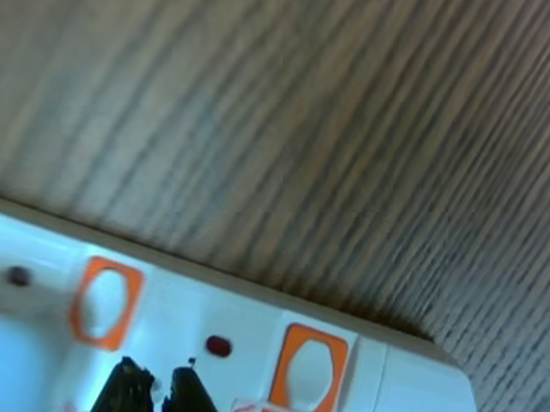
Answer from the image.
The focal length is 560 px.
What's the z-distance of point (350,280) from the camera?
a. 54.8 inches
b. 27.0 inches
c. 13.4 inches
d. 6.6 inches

d. 6.6 inches

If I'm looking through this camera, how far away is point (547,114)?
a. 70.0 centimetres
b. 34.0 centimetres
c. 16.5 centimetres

c. 16.5 centimetres

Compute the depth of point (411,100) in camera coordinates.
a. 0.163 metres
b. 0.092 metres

a. 0.163 metres

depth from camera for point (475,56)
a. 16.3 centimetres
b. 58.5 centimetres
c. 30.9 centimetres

a. 16.3 centimetres

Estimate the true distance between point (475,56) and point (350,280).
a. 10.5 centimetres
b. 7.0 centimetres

b. 7.0 centimetres

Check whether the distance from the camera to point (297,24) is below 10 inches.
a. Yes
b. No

a. Yes

